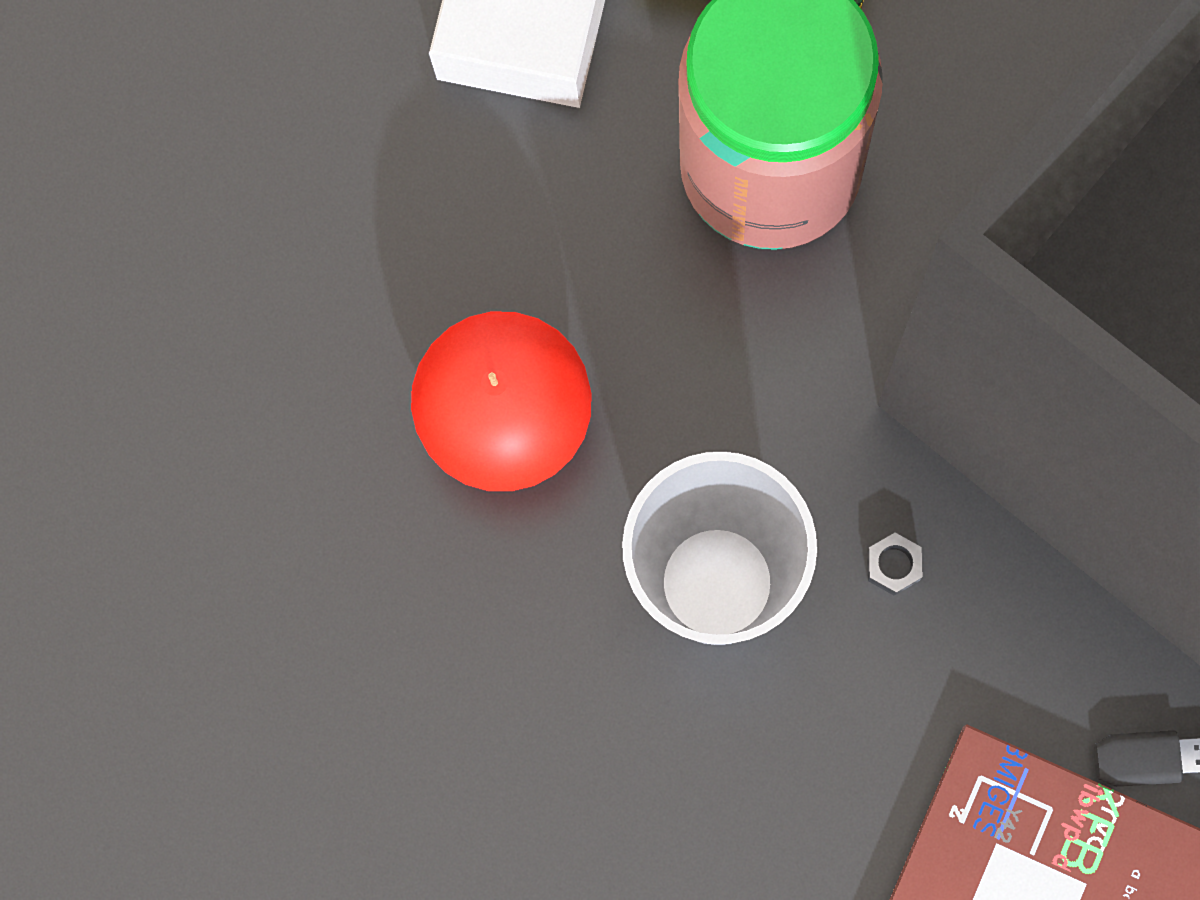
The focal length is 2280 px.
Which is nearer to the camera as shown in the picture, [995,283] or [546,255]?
[995,283]

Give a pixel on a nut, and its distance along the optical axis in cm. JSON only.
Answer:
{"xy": [901, 546], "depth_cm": 84.2}

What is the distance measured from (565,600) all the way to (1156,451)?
0.861 ft

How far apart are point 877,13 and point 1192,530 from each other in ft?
0.92

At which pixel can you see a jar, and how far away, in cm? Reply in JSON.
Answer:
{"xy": [777, 116], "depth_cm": 76.6}

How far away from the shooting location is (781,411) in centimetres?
86.3

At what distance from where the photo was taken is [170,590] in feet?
2.82

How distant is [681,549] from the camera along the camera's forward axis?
850 mm

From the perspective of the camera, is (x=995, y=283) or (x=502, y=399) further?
(x=502, y=399)

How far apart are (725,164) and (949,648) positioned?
0.656ft

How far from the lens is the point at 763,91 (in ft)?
2.52

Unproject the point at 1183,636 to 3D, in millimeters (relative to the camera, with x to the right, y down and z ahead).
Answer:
(210, 67, 820)

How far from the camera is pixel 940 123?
883 mm

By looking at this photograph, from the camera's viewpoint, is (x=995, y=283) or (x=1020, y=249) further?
(x=1020, y=249)

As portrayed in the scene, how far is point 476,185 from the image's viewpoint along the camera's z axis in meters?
0.89

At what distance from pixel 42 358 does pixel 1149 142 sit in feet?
1.42

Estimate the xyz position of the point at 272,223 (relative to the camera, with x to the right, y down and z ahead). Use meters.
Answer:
(-0.127, -0.088, 0.886)

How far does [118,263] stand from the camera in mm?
885

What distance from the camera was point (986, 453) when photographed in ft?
2.64
